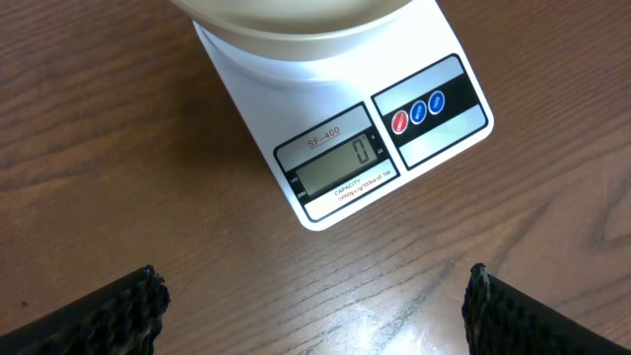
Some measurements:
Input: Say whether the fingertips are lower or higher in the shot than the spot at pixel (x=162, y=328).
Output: Higher.
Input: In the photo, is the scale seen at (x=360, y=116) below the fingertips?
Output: Nope.
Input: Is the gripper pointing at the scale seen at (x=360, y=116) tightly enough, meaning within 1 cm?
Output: Nope.
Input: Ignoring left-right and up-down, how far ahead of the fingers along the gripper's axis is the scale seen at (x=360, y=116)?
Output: About 5.4 in.
